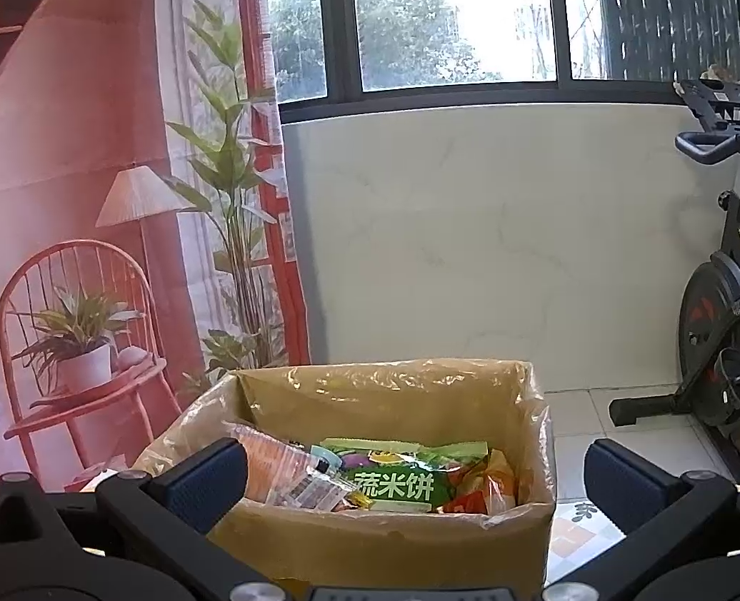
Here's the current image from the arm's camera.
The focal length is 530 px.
| d(the surface at (255,10), the surface at (373,11)) | 1.6 ft |
| d(the surface at (204,367), the surface at (385,226)) | 2.4 ft |
| d(the surface at (570,6), the surface at (173,132)) | 4.3 ft |
